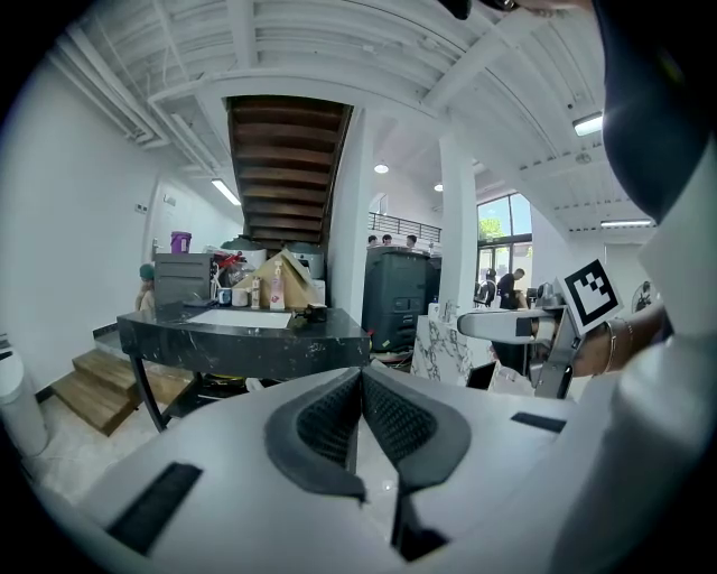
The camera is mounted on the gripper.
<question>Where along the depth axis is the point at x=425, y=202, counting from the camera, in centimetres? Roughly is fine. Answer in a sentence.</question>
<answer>In this image, the depth of the point at x=425, y=202 is roughly 600 centimetres.</answer>
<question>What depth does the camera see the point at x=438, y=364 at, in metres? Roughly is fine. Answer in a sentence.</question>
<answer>The distance between the lens and the point at x=438, y=364 is 0.95 metres.</answer>
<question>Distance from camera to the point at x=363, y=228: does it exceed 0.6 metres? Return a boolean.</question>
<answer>true</answer>
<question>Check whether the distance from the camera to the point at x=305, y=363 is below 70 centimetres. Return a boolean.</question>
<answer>true</answer>
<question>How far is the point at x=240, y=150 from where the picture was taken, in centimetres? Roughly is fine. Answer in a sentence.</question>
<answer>The point at x=240, y=150 appears at a camera distance of 140 centimetres.</answer>
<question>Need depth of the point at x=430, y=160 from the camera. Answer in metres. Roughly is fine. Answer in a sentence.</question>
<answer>The z-distance from the camera to the point at x=430, y=160 is 4.44 metres.</answer>
